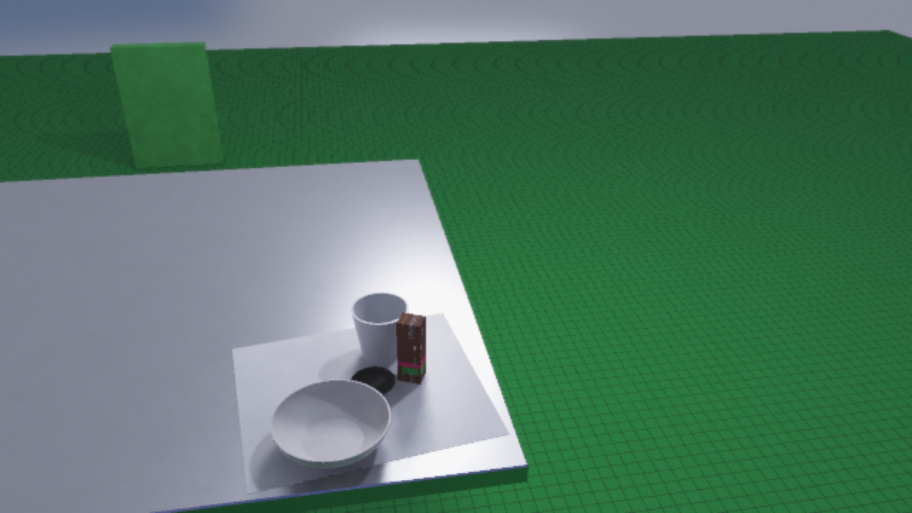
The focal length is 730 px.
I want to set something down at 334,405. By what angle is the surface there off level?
36 deg
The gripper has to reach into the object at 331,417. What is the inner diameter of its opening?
5 inches
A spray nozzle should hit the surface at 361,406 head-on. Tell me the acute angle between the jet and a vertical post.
40 deg
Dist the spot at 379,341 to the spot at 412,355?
2 inches
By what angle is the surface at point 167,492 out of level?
0 deg
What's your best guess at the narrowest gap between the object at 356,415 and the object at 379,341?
3 inches
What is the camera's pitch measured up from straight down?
60 deg
